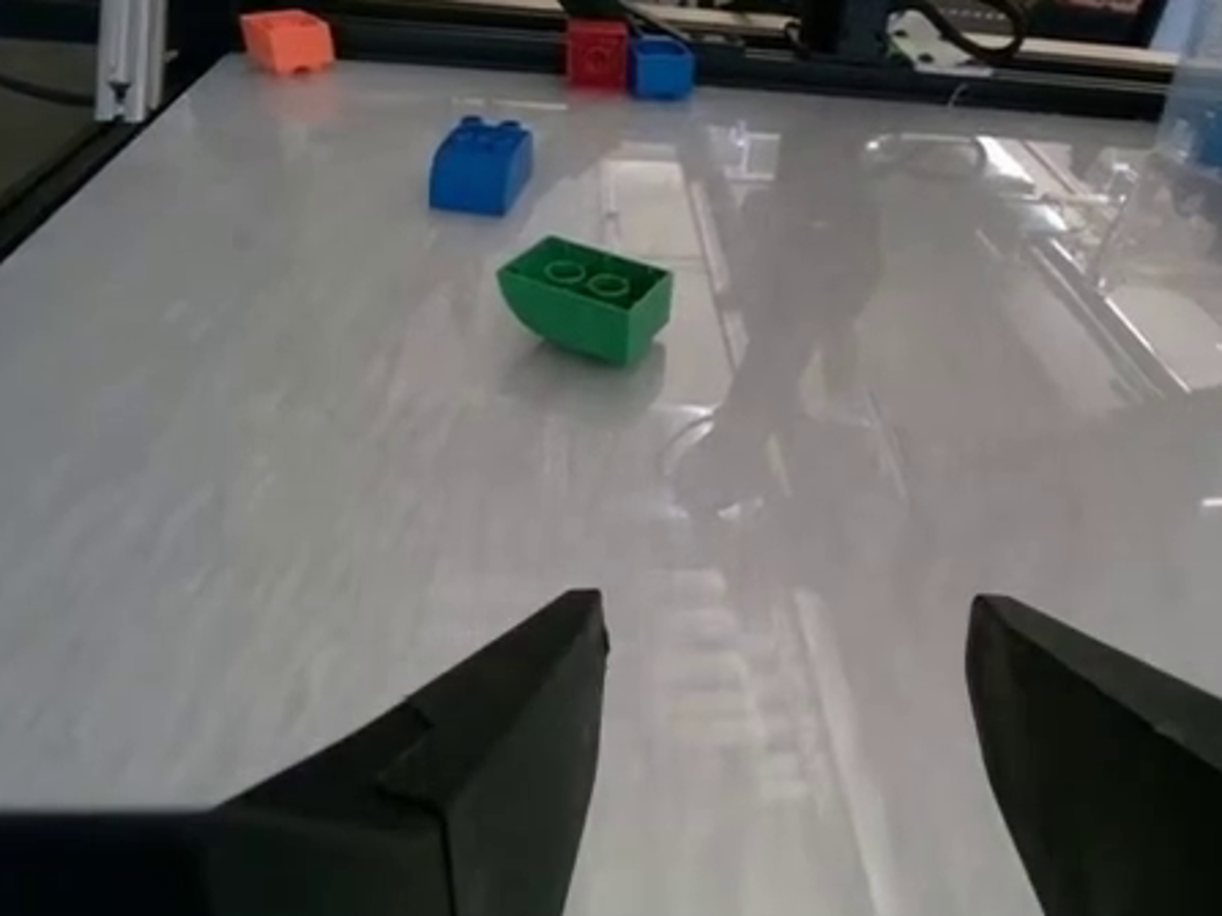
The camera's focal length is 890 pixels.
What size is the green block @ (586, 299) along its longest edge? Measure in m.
Roughly 0.054 m

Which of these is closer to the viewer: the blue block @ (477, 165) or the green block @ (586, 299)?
The green block

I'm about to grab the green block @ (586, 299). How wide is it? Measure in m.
Roughly 0.036 m

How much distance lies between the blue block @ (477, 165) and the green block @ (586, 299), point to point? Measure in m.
Roughly 0.117 m

